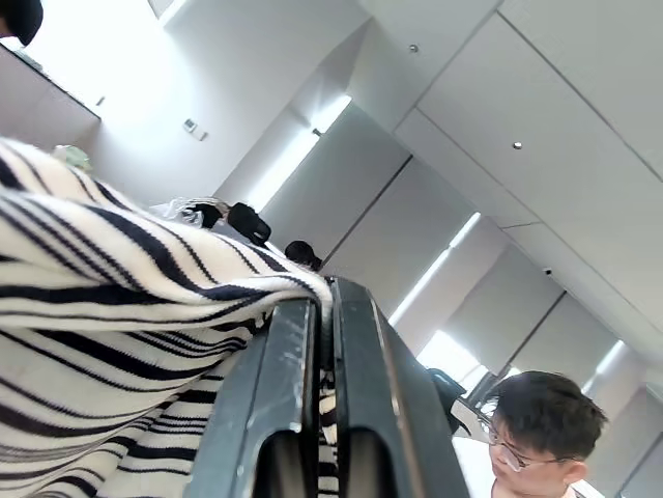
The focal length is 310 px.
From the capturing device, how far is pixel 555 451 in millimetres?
616

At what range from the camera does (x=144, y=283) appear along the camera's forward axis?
7.2 cm

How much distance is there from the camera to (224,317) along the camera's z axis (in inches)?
3.10

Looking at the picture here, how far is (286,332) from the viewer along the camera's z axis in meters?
0.068

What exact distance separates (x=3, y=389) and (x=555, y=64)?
1907mm

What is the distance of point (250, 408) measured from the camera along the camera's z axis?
57 mm

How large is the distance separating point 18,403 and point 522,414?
0.789 metres

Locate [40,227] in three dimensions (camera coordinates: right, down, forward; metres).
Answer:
(-0.061, -0.008, 0.066)

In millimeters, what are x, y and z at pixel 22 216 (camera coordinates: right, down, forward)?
(-65, -11, 65)

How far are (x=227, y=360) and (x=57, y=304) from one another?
0.046m

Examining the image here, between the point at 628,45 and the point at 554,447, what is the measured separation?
1.415m

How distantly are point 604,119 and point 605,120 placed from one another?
0.034 ft

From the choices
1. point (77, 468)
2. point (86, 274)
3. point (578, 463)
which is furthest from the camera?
point (578, 463)

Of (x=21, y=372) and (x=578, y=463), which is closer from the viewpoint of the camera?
(x=21, y=372)

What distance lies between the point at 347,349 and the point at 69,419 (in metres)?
0.081

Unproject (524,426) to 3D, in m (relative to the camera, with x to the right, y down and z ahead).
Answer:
(0.395, 0.322, 0.637)

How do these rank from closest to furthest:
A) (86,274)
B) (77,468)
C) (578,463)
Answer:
(86,274)
(77,468)
(578,463)

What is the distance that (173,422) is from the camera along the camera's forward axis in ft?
0.345

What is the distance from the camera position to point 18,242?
66 millimetres

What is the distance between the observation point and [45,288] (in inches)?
2.74

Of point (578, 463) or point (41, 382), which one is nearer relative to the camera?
point (41, 382)

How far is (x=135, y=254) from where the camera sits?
71 millimetres
